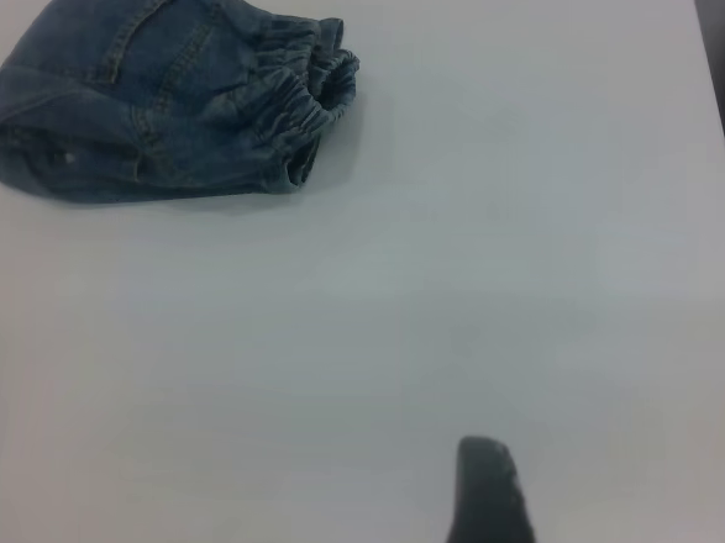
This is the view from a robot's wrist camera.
The actual distance between the pants located at <148, 103> and the point at <628, 497> is close to 0.394 m.
From the viewpoint of this photo, the point at <556, 500> is 0.394 m away.
The z-distance from the camera to the point at <574, 77> is 0.566 m.
The picture puts the point at <379, 196> at a depth of 0.514 m.
The point at <594, 201> lies at roughly 0.500 m from the camera.
From the look of it, the pants located at <148, 103> are 0.527 m from the camera.
The point at <628, 497> lies at roughly 0.392 m from the camera.
The point at <292, 78> is at a depth of 0.502 m.
